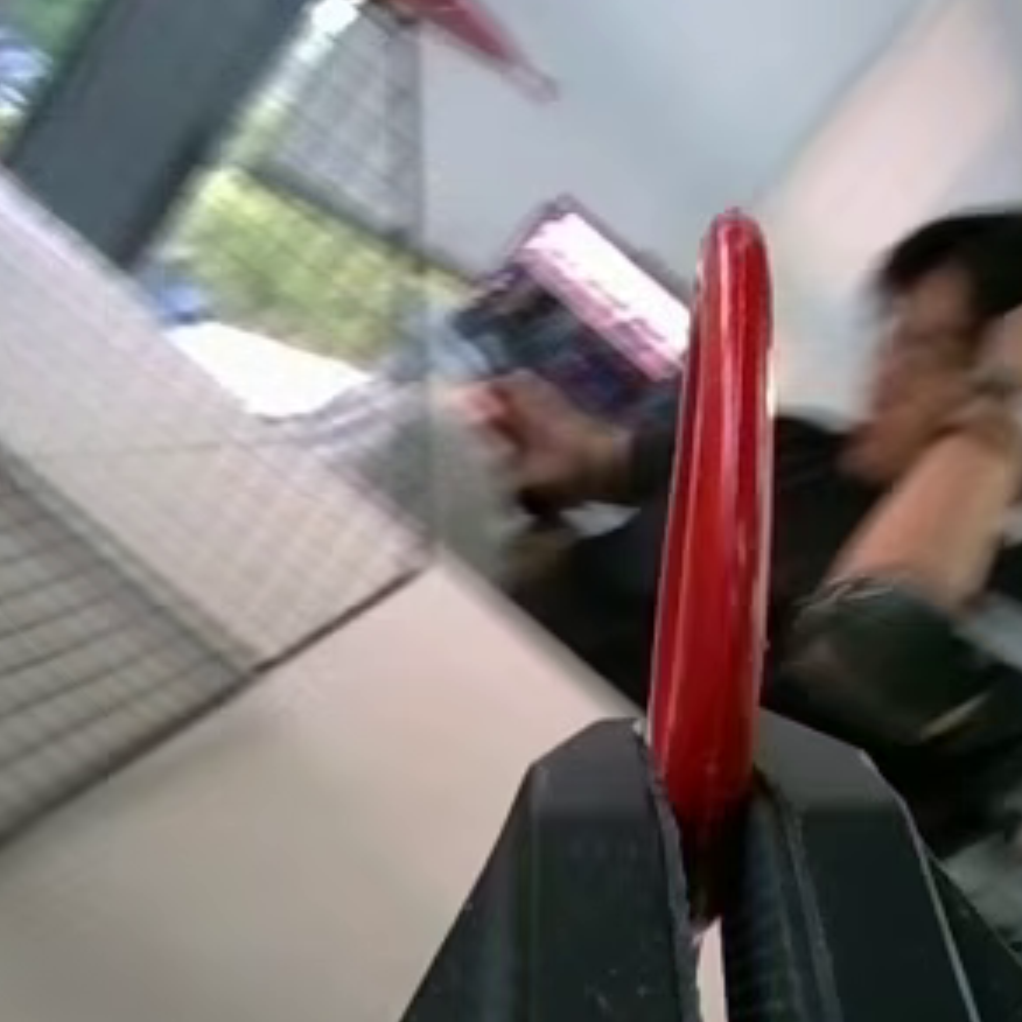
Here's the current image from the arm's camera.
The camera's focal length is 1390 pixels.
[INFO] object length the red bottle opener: 45 millimeters
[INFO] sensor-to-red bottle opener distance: 84 millimeters
